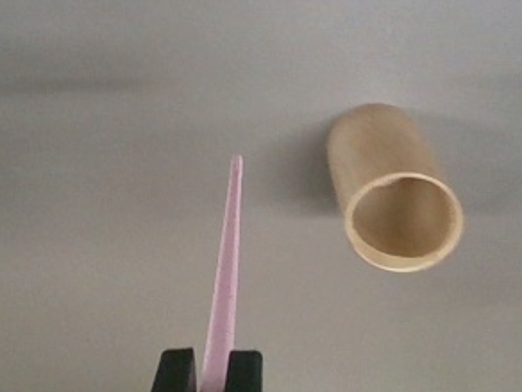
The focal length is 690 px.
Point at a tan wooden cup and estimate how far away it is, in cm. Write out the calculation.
Location: (403, 217)
Opposite edges: (341, 213), (437, 165)
Size in the image = sqrt((437 - 341)^2 + (213 - 165)^2) = 107 px
True size ≈ 7.6 cm
Depth = focal length * true size / size in the image = 690 * 7.6 / 107 = 49.0 cm
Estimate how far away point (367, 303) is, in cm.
66.6
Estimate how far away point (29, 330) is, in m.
0.67
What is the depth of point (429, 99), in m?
0.58
